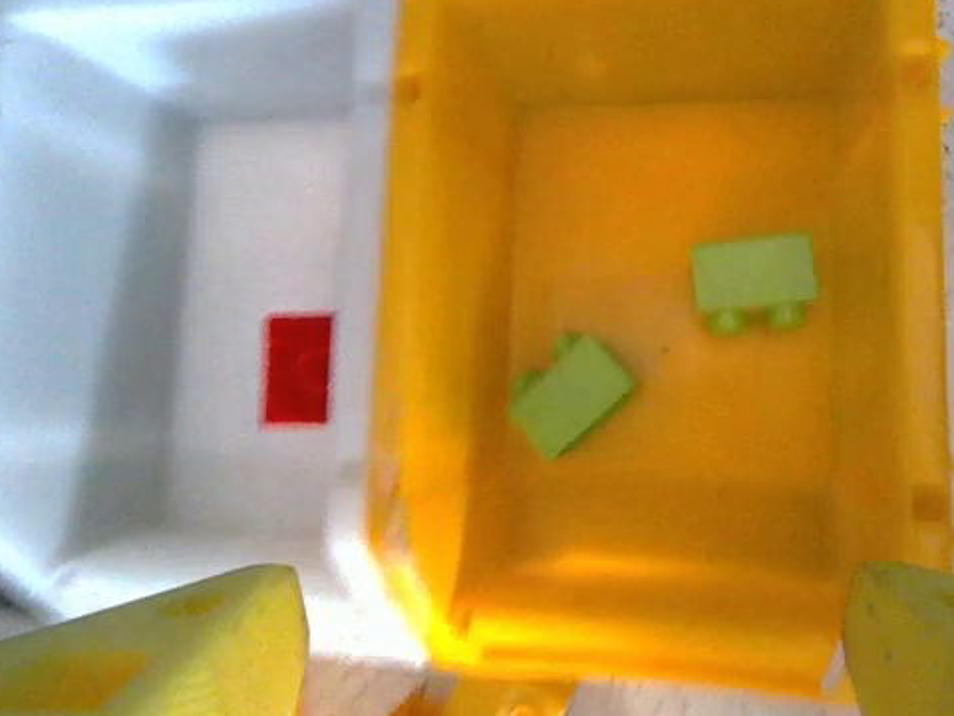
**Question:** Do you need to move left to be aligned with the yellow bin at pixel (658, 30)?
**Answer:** No

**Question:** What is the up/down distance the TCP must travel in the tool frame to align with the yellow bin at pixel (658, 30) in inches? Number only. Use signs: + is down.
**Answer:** -1.9

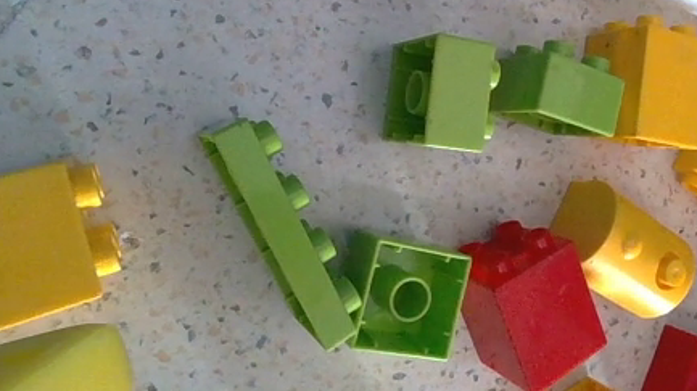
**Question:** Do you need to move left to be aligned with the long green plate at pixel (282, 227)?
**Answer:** Yes

